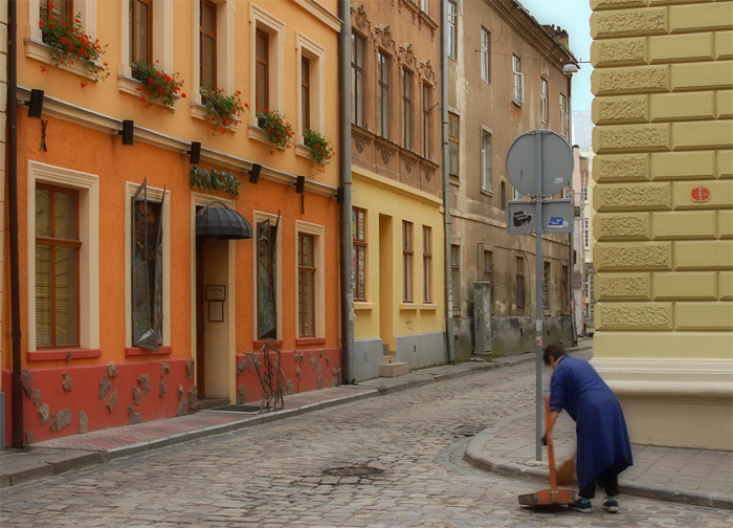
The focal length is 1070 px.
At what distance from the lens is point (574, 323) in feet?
136

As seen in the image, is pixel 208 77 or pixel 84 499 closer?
pixel 84 499

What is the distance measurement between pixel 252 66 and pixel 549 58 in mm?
23024

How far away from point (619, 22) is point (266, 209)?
7.79m

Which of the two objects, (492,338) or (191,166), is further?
(492,338)

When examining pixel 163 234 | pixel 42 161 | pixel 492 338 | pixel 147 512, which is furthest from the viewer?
pixel 492 338

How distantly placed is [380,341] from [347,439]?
9.69 meters

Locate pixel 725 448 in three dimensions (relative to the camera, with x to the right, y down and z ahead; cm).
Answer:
(365, 188, 1085)

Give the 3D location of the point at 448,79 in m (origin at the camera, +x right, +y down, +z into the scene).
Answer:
(2.16, -4.85, 27.98)

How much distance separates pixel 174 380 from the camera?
14.7 meters

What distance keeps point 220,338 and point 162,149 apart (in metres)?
3.25

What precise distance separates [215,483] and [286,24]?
11130mm

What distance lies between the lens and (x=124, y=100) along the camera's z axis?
13750 mm

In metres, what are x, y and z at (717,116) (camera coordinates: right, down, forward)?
(3.69, -1.55, 11.20)

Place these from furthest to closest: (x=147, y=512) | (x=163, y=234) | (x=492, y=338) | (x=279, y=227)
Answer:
1. (x=492, y=338)
2. (x=279, y=227)
3. (x=163, y=234)
4. (x=147, y=512)

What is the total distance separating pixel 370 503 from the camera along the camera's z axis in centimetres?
846

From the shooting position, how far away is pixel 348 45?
21.0m

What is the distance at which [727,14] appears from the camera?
36.9ft

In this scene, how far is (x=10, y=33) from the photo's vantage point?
11.5 m

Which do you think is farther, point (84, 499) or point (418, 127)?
point (418, 127)

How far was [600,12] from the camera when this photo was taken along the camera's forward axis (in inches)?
460

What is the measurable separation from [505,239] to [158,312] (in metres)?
20.1

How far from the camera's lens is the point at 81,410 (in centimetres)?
1251
